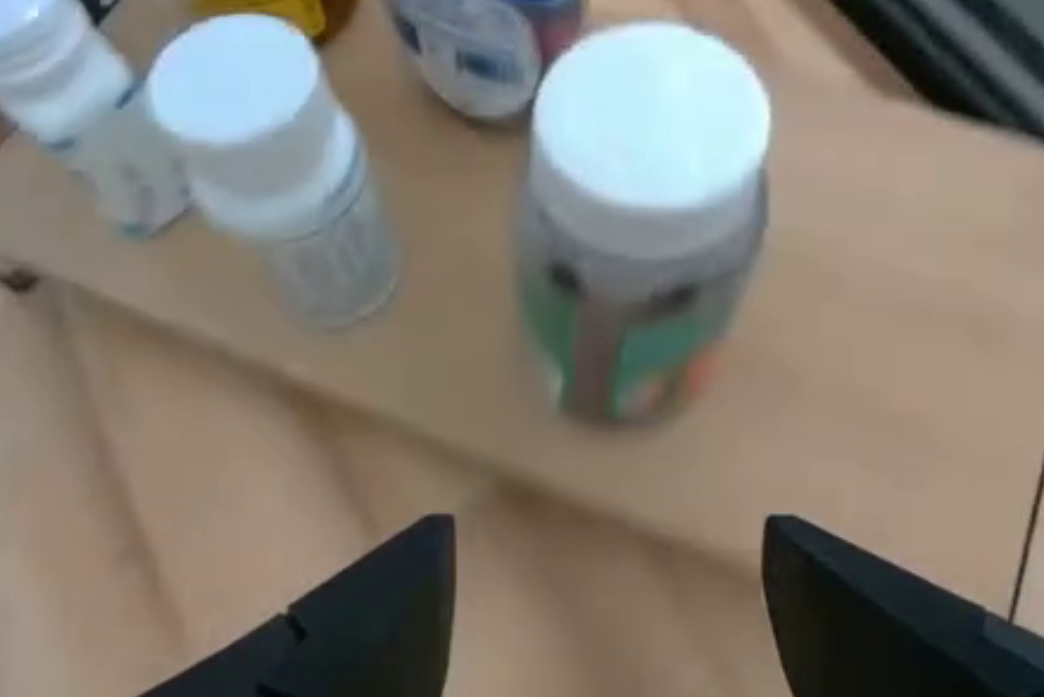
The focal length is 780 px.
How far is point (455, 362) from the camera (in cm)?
26.7
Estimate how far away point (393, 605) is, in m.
0.076
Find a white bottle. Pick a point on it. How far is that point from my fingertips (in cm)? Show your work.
Where the fingertips would meet: at (621, 543), depth ≈ 10.9 cm
White bottle: at (10, 24), depth ≈ 21.6 cm
Forward = object depth − fingertip depth = 21.6 − 10.9 = 10.7 cm
Right of the fingertips ≈ -16.1 cm
Down from the fingertips ≈ -12.7 cm
Straight-line distance = √(forward² + right² + down²) = √(10.7² + (-16.1)² + (-12.7)²) = 23.1 cm
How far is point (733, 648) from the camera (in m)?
0.274
